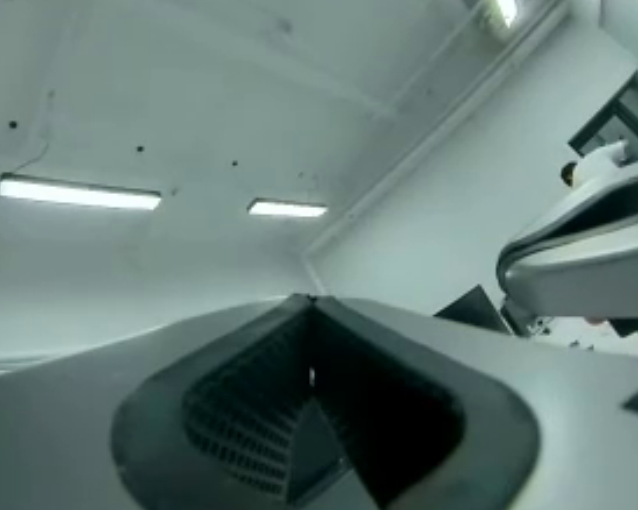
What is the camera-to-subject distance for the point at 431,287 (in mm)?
4481

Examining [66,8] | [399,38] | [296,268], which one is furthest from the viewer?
[296,268]

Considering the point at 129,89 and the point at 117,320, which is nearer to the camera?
the point at 129,89

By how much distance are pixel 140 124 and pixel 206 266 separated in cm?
215.3

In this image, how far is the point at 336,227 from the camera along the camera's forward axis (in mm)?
5132

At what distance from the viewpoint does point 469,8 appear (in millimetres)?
3277

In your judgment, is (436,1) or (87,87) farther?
(436,1)

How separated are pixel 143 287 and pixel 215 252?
3.698ft

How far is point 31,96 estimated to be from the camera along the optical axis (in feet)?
6.23

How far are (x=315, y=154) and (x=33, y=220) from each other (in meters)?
3.22

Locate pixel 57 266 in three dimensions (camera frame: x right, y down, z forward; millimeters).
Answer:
(-2553, 275, 3103)

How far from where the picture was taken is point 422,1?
2.93 meters

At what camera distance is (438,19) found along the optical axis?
3.29m

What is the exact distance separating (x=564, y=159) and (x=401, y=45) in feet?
7.46

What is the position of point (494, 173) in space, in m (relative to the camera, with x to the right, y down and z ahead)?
(2.106, -0.866, 3.927)

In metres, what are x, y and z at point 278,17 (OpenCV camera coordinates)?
(-0.324, -1.880, 2.368)

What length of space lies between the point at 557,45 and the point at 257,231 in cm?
468.3

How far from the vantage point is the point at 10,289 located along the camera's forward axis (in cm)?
268.4

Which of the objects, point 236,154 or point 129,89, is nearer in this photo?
point 129,89

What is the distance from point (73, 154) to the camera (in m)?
2.53

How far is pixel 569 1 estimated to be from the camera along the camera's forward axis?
2790 mm

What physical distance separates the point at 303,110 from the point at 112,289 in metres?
2.76

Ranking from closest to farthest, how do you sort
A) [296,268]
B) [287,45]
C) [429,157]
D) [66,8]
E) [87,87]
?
1. [66,8]
2. [87,87]
3. [287,45]
4. [429,157]
5. [296,268]
